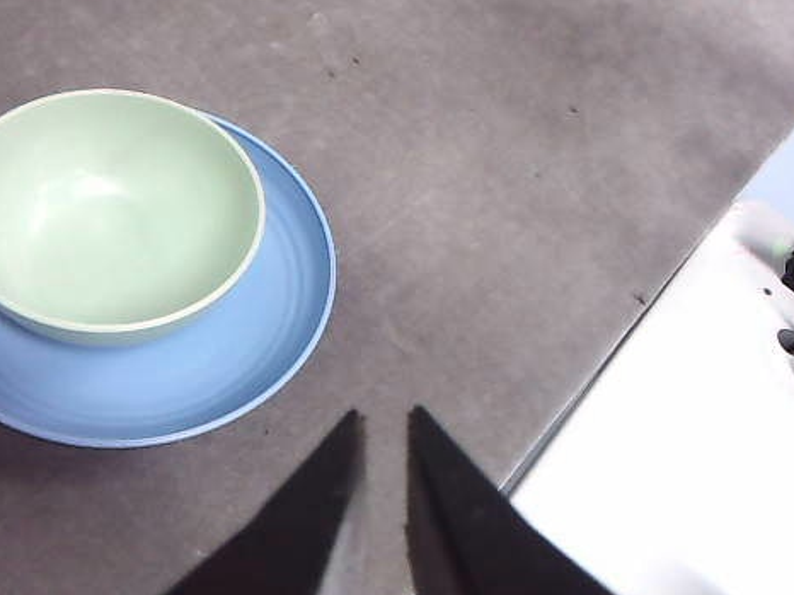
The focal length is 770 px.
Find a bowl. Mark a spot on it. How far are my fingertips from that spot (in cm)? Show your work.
Where the fingertips would meet: pixel (393, 432), depth ≈ 12.3 cm
Bowl: pixel (104, 210), depth ≈ 40.1 cm
Ahead = object depth - fingertip depth = 40.1 - 12.3 = 27.8 cm
Right of the fingertips ≈ -14.7 cm
Down from the fingertips ≈ -4.8 cm
Total distance = √(ahead² + right² + down²) = √(27.8² + (-14.7)² + (-4.8)²) = 31.8 cm
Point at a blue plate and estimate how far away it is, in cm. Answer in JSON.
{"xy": [167, 389], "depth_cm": 36.6}
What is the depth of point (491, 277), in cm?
46.3
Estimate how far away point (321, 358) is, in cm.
40.6
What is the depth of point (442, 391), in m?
0.411
